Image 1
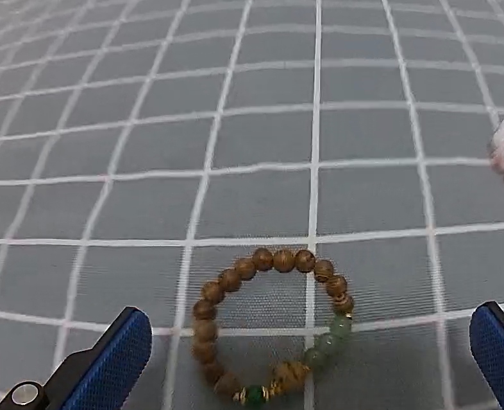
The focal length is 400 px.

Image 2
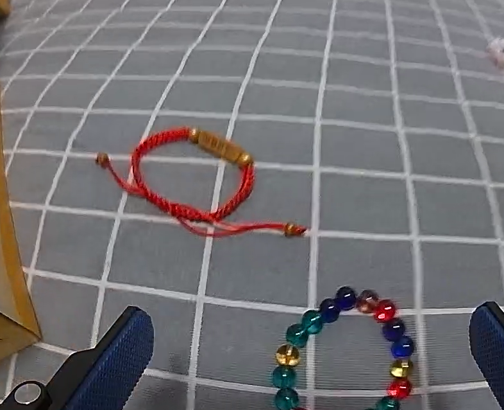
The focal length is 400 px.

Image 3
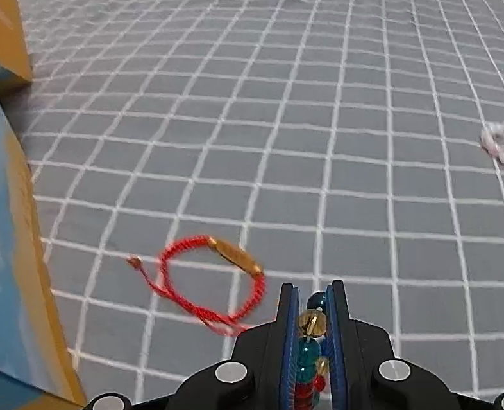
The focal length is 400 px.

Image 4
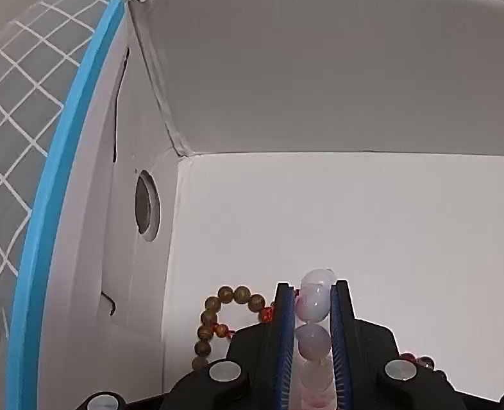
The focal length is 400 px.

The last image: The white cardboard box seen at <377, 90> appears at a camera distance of 18.8 cm.
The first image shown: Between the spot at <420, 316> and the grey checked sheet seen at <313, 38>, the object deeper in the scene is the grey checked sheet seen at <313, 38>.
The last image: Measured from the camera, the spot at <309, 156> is 23.4 cm away.
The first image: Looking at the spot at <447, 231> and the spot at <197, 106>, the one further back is the spot at <197, 106>.
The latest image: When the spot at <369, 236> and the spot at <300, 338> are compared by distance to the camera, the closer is the spot at <300, 338>.
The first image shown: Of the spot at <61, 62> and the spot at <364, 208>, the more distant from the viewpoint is the spot at <61, 62>.
